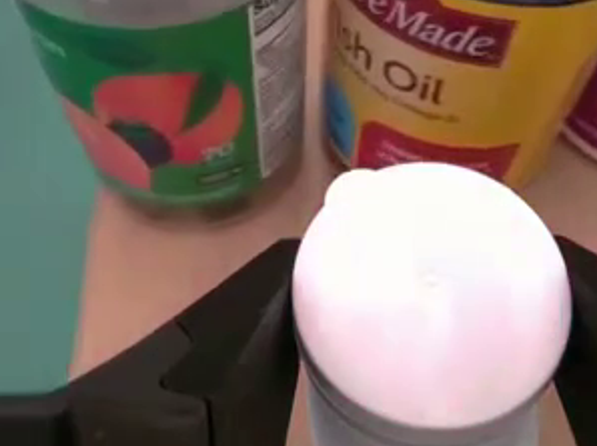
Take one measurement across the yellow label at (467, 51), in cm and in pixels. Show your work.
Actual size ≈ 5.8 cm
Edge pixels: (331, 15), (579, 81)
Apparent size = √((579 − 331)² + (81 − 15)²) = 257 px
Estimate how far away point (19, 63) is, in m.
0.392
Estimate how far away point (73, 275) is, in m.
0.322
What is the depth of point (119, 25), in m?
0.118
